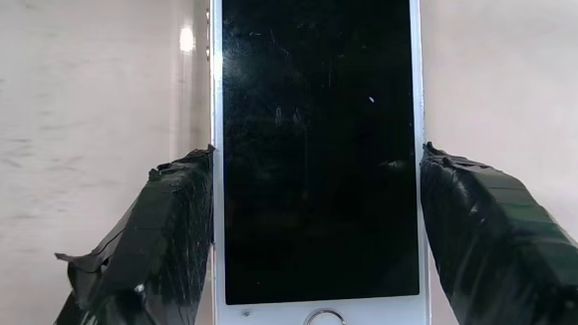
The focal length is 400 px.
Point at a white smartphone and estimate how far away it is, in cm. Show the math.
Location: (315, 137)
Endpoints: (211, 135), (422, 131)
Size in the image = √((422 − 211)² + (135 − 131)²) = 211 px
True size ≈ 5.2 cm
Distance from the camera = focal length × true size / size in the image = 400 × 5.2 / 211 = 9.9 cm
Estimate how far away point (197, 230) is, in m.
0.081
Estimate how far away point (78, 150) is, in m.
0.105
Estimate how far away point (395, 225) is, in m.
0.095
